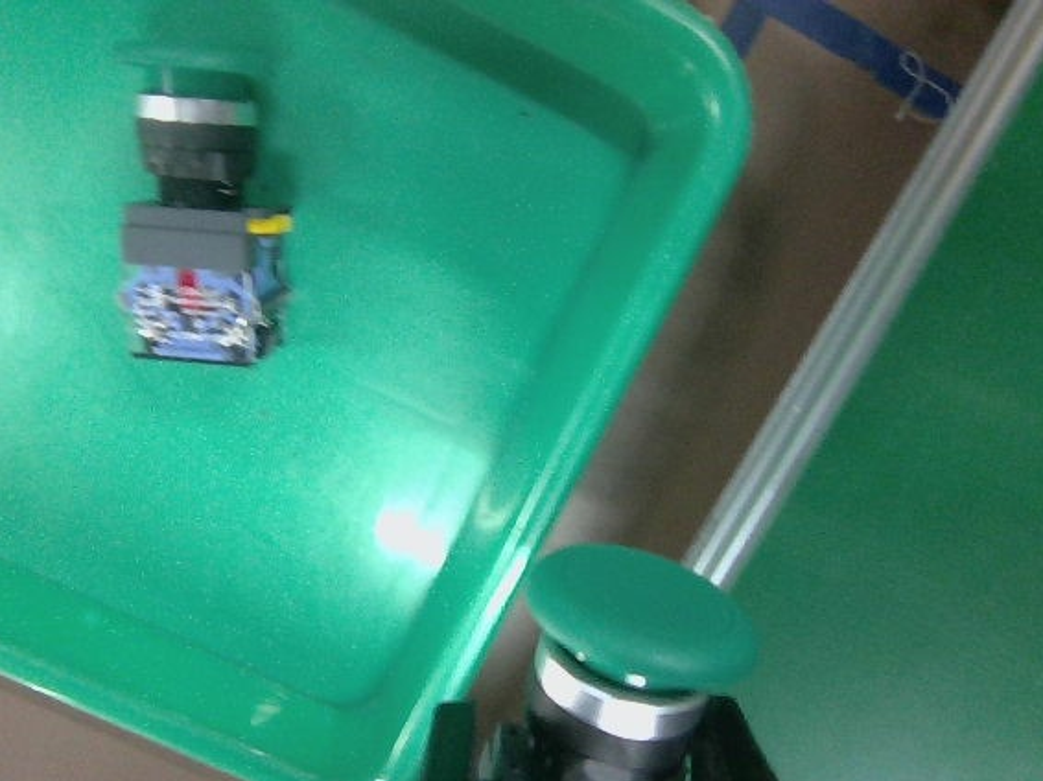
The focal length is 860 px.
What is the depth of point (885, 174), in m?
0.236
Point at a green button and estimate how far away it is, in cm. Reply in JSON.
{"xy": [645, 621], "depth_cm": 13.4}
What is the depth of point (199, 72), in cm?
21.1
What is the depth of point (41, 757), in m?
0.293
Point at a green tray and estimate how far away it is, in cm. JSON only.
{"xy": [255, 562], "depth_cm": 27.0}
